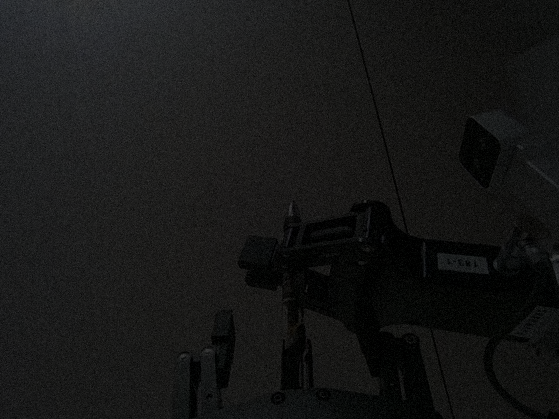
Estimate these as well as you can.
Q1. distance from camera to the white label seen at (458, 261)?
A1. 16.4 cm, roughly.

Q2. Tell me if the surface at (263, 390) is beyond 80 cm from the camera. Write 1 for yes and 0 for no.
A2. 0

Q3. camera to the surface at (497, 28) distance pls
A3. Approximately 75.3 cm.

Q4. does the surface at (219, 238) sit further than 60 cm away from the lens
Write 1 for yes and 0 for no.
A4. 0

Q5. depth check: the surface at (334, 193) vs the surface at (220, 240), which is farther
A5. The farther one is the surface at (334, 193).

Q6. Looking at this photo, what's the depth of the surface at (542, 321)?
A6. Maybe 15.8 cm.

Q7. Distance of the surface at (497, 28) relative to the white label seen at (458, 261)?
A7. The distance is about 82.2 cm.

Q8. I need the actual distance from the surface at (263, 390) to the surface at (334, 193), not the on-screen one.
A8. About 25.8 cm apart.

